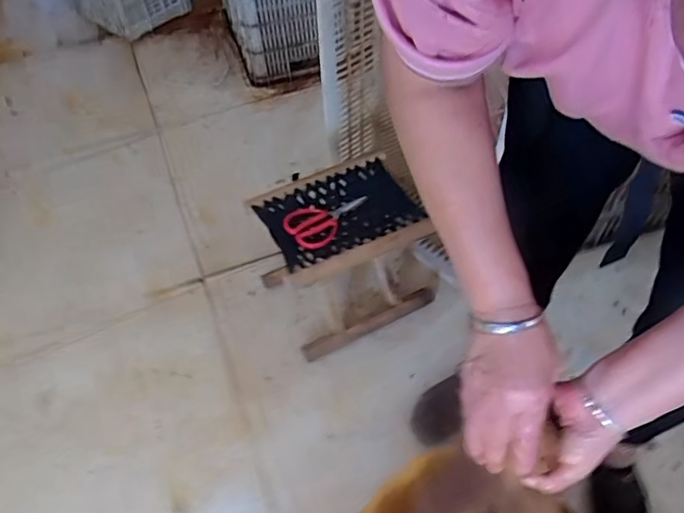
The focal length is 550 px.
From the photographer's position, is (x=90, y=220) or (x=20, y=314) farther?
(x=90, y=220)

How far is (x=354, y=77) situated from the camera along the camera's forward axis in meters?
1.22

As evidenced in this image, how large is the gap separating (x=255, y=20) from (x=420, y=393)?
1.16m

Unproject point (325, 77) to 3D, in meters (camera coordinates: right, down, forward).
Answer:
(-0.036, -0.382, 1.176)

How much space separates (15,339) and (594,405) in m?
1.18

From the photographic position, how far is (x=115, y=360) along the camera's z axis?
1168mm

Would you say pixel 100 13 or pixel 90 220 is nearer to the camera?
pixel 90 220

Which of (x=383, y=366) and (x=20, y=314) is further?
(x=20, y=314)

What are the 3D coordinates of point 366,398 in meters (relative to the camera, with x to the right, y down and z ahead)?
(0.048, 0.274, 1.065)

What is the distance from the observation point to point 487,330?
47.5 centimetres

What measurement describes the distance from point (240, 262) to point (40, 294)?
462 mm

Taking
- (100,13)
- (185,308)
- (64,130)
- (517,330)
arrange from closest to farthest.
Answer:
(517,330) < (185,308) < (64,130) < (100,13)

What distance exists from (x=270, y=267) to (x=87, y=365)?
1.438 feet

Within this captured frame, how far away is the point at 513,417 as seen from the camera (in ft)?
1.49

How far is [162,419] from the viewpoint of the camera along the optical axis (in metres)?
1.07

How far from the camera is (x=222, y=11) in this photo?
202.4 cm

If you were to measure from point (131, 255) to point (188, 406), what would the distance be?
1.354 ft

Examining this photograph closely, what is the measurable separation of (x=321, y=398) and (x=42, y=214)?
2.843 feet

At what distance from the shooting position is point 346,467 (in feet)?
3.22

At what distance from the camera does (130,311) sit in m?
1.23

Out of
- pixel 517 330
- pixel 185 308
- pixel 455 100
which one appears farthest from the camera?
pixel 185 308

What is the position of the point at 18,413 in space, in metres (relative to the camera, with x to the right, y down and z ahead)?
(-0.645, 0.313, 1.096)

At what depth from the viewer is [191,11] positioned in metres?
2.05
